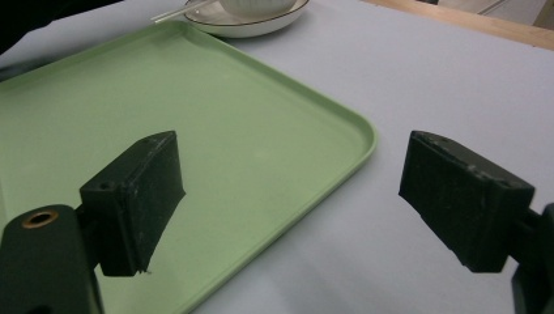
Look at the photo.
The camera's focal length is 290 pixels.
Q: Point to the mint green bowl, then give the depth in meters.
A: not in view
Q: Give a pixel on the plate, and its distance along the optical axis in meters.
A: (261, 26), 0.352 m
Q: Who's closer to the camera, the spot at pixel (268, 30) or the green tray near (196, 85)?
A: green tray near (196, 85)
